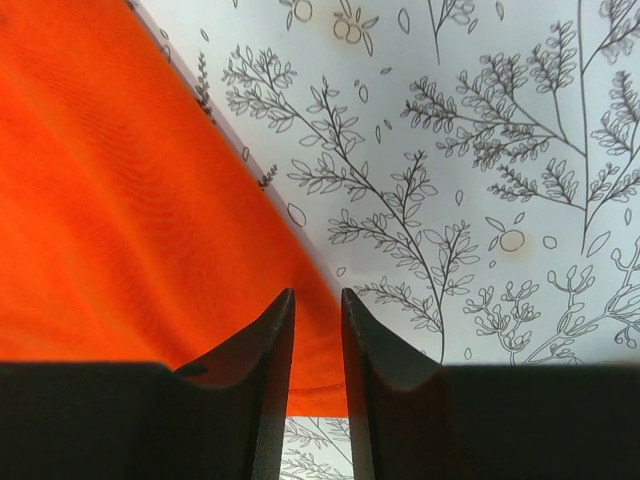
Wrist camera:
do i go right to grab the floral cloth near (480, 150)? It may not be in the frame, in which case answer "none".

Yep.

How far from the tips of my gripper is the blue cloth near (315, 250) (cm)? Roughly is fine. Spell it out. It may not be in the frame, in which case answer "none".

none

